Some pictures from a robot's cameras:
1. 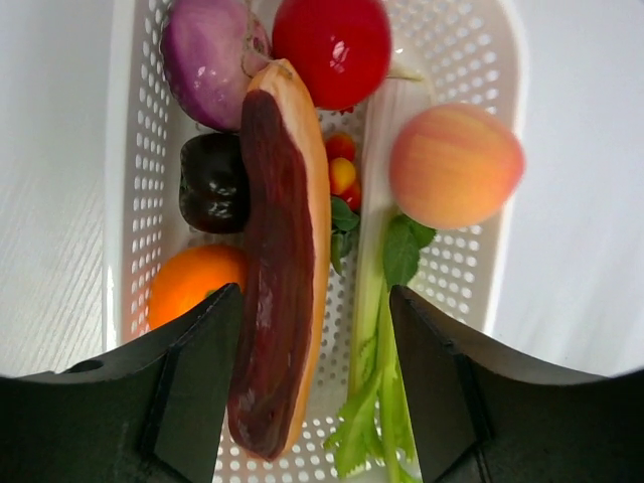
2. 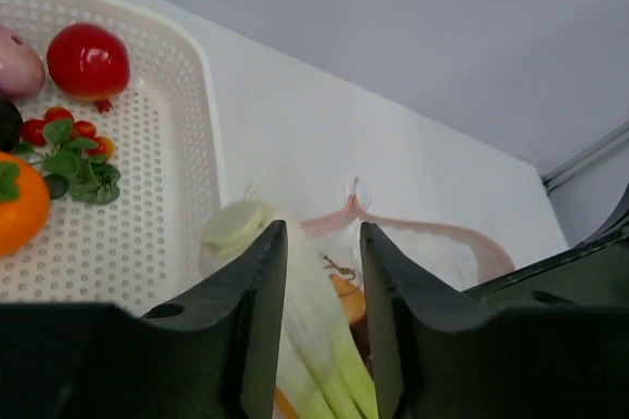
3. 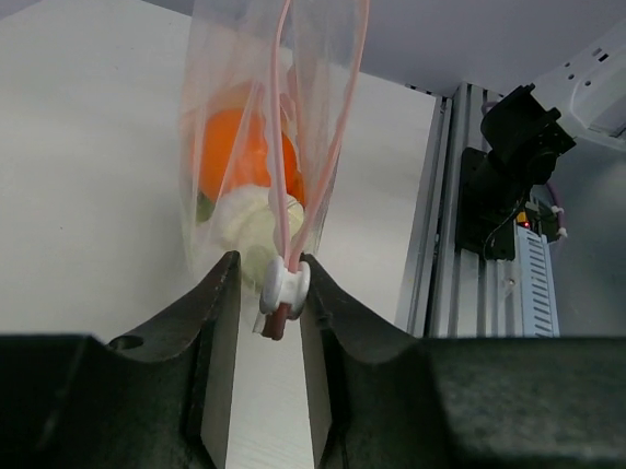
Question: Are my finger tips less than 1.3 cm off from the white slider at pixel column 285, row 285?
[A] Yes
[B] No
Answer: B

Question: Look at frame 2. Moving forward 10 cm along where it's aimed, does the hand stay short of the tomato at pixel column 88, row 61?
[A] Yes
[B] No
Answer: A

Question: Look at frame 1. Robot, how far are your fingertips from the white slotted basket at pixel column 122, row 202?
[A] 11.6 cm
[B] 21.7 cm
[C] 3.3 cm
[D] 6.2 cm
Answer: A

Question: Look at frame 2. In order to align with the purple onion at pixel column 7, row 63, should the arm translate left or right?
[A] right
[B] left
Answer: B

